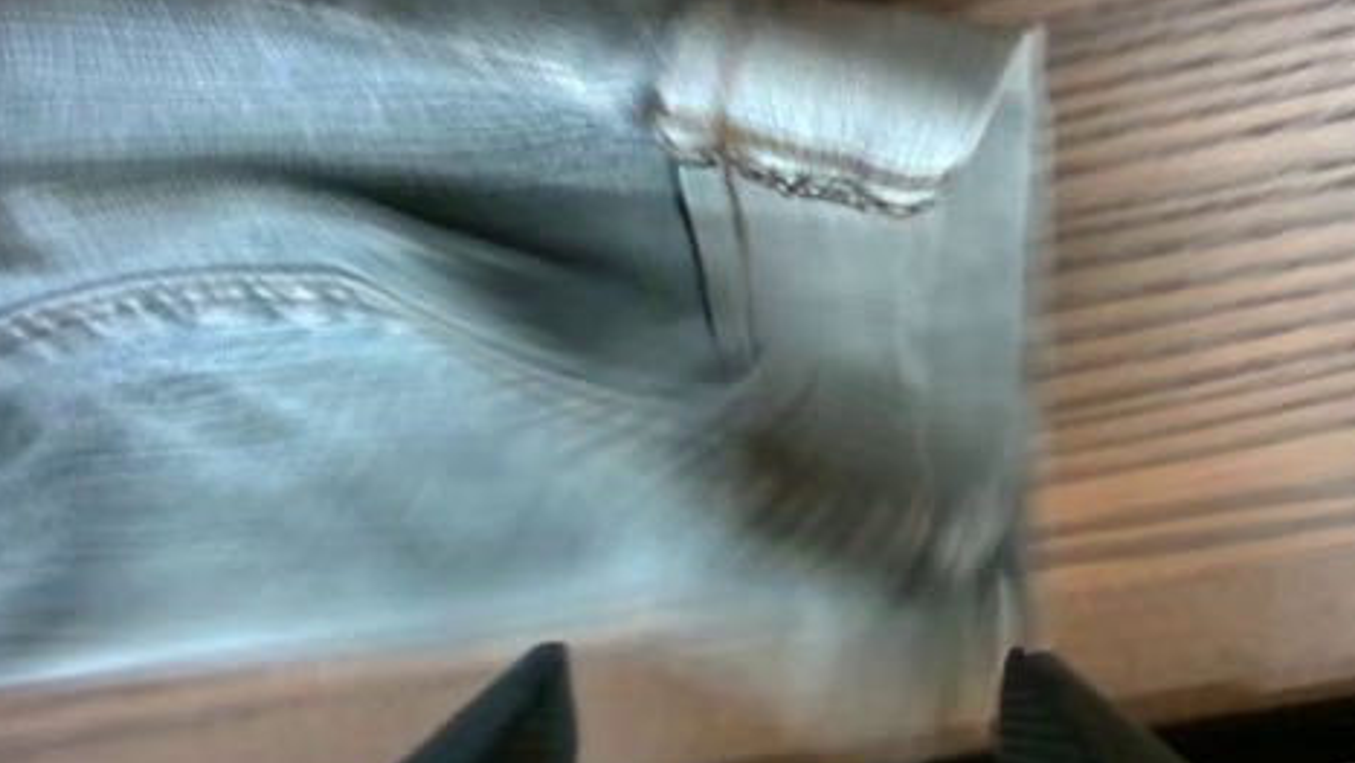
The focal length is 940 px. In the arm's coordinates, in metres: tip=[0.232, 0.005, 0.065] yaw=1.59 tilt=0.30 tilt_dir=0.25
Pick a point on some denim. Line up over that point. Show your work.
Denim: pixel (459, 274)
Going straight down, the gripper lands at: (778, 268)
Error right in the picture ≈ -0.049 m
Error up in the picture ≈ 0.002 m
Picture right, in the arm's axes = (cos(yaw), sin(yaw)) = (cos(1.59), sin(1.59)) = (-0.019, 1.000)
Picture up, in the arm's axes = (-sin(yaw), cos(yaw)) = (-1.000, -0.019)
Move = error right · picture right + error up · picture up = -0.049 · (-0.019, 1.000) + 0.002 · (-1.000, -0.019) = (-0.001, -0.049) m
New position = tip + move = (0.232, 0.005) + (-0.001, -0.049) = (0.231, -0.044) m
Length of the move = √((-0.001)² + (-0.049)²) = 0.049 m
Lined up to begin with (within 0.02 m)? 0.049 ≥ 0.02, so no
